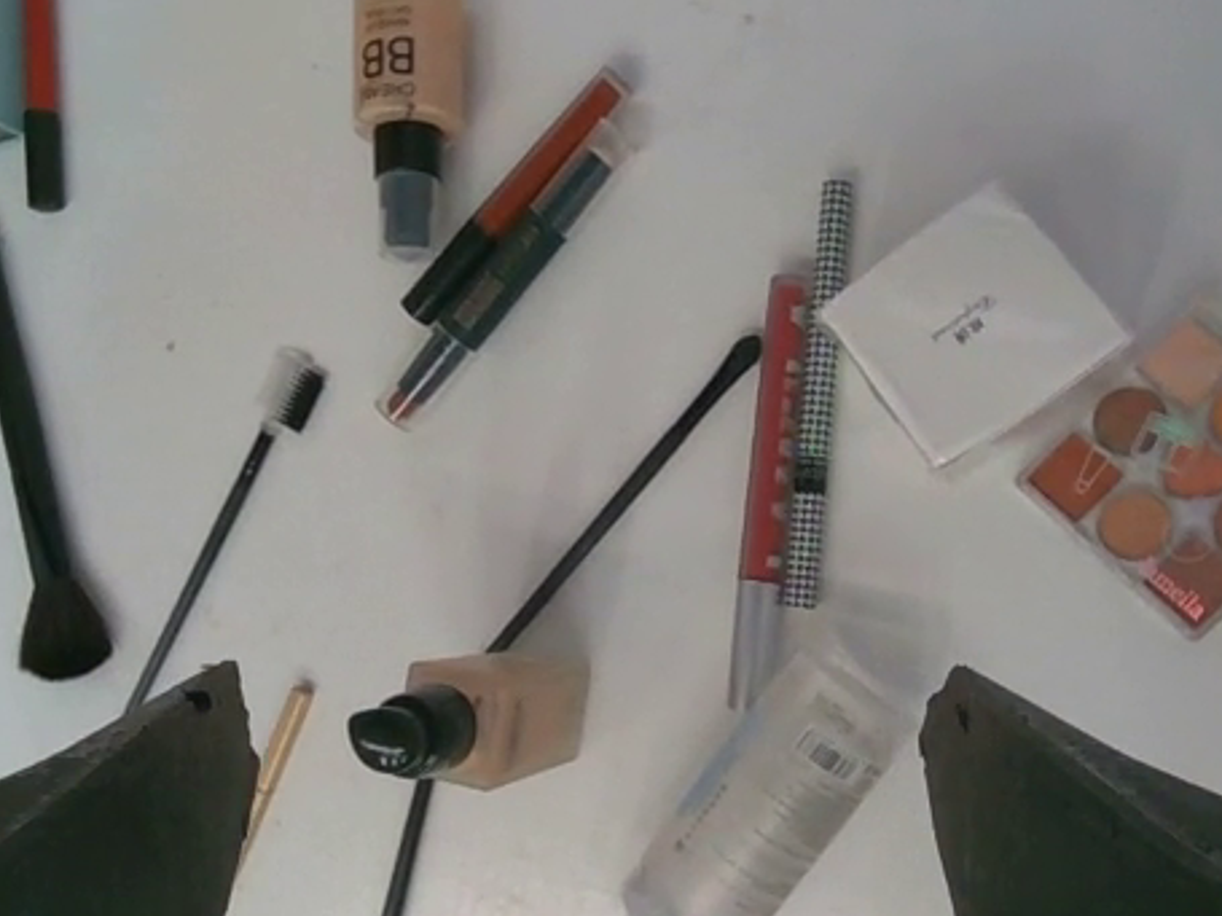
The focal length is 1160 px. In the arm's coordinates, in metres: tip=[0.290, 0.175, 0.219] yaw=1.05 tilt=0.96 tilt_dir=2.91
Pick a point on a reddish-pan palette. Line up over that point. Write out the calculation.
Reddish-pan palette: pixel (1204, 460)
Going straight down, the gripper lands at: (852, 620)
Gap right in the picture ≈ 0.093 m
Gap up in the picture ≈ 0.044 m
Picture right, in the arm's axes = (cos(yaw), sin(yaw)) = (cos(1.05), sin(1.05)) = (0.498, 0.867)
Picture up, in the arm's axes = (-sin(yaw), cos(yaw)) = (-0.867, 0.498)
Move = gap right × picture right + gap up × picture up = 0.093 × (0.498, 0.867) + 0.044 × (-0.867, 0.498) = (0.008, 0.103) m
Target = tip + move = (0.290, 0.175) + (0.008, 0.103) = (0.298, 0.278) m
Distance to move = √(0.008² + 0.103²) = 0.103 m
Lined up before the move (within 0.02 m)? 0.103 ≥ 0.02, so no
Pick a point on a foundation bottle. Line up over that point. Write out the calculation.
Foundation bottle: pixel (484, 721)
Going straight down, the gripper lands at: (852, 620)
Gap right in the picture ≈ -0.088 m
Gap up in the picture ≈ -0.026 m
Picture right, in the arm's axes = (cos(yaw), sin(yaw)) = (cos(1.05), sin(1.05)) = (0.498, 0.867)
Picture up, in the arm's axes = (-sin(yaw), cos(yaw)) = (-0.867, 0.498)
Move = gap right × picture right + gap up × picture up = -0.088 × (0.498, 0.867) + (-0.026) × (-0.867, 0.498) = (-0.021, -0.089) m
Target = tip + move = (0.290, 0.175) + (-0.021, -0.089) = (0.269, 0.086) m
Distance to move = √((-0.021)² + (-0.089)²) = 0.091 m
Lined up before the move (within 0.02 m)? 0.091 ≥ 0.02, so no
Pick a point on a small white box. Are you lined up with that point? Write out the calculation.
Small white box: pixel (973, 326)
Going straight down, the gripper lands at: (852, 620)
Gap right in the picture ≈ 0.037 m
Gap up in the picture ≈ 0.076 m
Picture right, in the arm's axes = (cos(yaw), sin(yaw)) = (cos(1.05), sin(1.05)) = (0.498, 0.867)
Picture up, in the arm's axes = (-sin(yaw), cos(yaw)) = (-0.867, 0.498)
Move = gap right × picture right + gap up × picture up = 0.037 × (0.498, 0.867) + 0.076 × (-0.867, 0.498) = (-0.047, 0.070) m
Target = tip + move = (0.290, 0.175) + (-0.047, 0.070) = (0.243, 0.245) m
Distance to move = √((-0.047)² + 0.070²) = 0.084 m
Lined up (within 0.02 m)? 0.084 ≥ 0.02, so no
